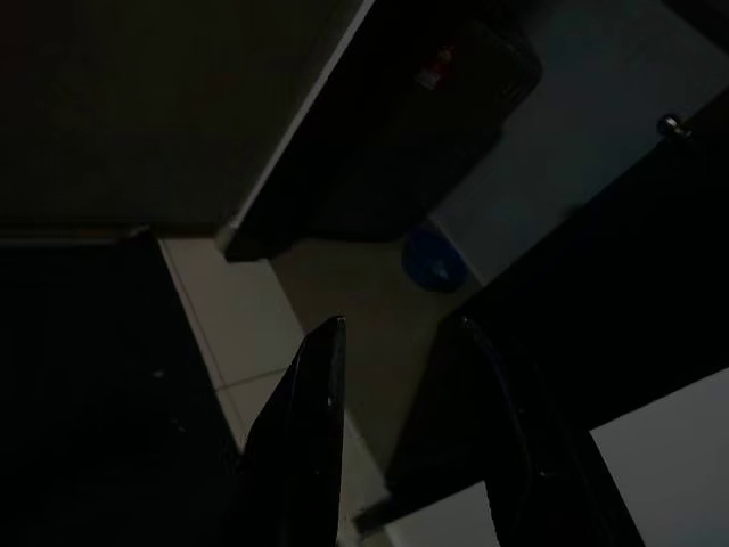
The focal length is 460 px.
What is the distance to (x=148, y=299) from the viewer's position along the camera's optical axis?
3.087ft

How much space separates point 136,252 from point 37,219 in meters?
0.193

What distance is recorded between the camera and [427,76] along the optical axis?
1.042 meters

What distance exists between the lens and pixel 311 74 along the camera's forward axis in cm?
86.7

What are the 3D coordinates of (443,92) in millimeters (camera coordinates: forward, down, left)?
(1109, -425, -196)

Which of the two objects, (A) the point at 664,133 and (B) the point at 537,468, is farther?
(A) the point at 664,133

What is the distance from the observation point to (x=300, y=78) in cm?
86.4

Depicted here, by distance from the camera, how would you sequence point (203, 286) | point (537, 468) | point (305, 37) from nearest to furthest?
1. point (537, 468)
2. point (305, 37)
3. point (203, 286)

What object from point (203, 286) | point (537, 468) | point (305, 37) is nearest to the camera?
point (537, 468)

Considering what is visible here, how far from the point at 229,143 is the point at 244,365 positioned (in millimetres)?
455

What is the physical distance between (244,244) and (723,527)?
0.970 metres

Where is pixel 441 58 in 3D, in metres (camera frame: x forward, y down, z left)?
(1.014, -0.465, -0.174)

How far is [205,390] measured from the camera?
0.882 meters

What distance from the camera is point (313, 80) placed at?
0.878 metres

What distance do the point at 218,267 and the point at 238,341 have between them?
20.7cm

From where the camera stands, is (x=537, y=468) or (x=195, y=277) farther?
(x=195, y=277)

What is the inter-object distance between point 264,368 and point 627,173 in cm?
93.0

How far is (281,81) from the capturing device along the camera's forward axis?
2.790 feet

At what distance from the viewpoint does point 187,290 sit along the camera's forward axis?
3.299 feet

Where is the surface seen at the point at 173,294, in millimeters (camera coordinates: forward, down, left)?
(981, 56, 405)

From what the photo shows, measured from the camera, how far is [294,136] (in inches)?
36.74

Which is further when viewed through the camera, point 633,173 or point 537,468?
point 633,173

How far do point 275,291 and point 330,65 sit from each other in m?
0.553
